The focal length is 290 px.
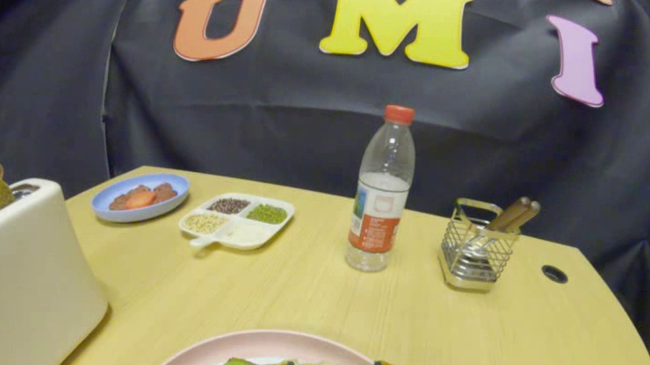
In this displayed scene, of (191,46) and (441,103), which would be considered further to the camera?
(191,46)

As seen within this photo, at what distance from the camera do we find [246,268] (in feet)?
1.129

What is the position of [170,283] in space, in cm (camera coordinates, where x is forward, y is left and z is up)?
(29.3, 18.7, -12.6)

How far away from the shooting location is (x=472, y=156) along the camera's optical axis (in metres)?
0.648

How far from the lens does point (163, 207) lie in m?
0.453

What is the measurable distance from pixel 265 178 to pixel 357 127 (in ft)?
0.935

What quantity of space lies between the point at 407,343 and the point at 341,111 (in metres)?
0.599

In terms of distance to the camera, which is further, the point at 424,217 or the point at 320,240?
the point at 424,217

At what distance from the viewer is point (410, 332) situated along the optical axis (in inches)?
9.83

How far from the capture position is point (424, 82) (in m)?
0.638

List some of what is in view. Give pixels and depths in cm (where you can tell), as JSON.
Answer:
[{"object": "clear bottle", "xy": [381, 192]}, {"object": "white toaster", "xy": [13, 292]}, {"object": "pink plate", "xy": [263, 346], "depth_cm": 19.7}, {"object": "wire basket", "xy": [476, 251]}, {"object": "worktop", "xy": [316, 287], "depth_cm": 32.0}]

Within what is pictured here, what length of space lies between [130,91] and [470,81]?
0.977 m

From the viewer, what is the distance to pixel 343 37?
65.1 cm

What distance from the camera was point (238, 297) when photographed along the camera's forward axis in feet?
0.940

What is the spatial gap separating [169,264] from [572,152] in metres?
0.902

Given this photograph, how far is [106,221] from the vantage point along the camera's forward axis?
1.405 feet

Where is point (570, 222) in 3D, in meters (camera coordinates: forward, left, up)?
(0.586, -0.673, -0.082)

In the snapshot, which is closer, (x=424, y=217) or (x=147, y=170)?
(x=424, y=217)
